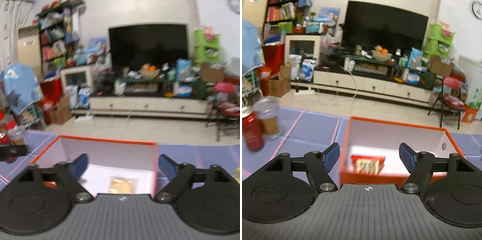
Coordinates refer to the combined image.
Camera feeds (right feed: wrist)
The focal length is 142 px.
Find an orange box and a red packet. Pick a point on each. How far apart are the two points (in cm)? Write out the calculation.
Orange box: at (398, 176), depth ≈ 21.9 cm
Red packet: at (367, 164), depth ≈ 31.6 cm
Offset across the image ≈ 5.5 cm
Depth offset = 31.6 − 21.9 = 9.7 cm
Distance = √(offset across the image² + depth offset²) = √(5.5² + 9.7²) = 11.2 cm
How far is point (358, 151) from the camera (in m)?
0.39
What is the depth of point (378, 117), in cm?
135.8
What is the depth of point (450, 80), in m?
1.38
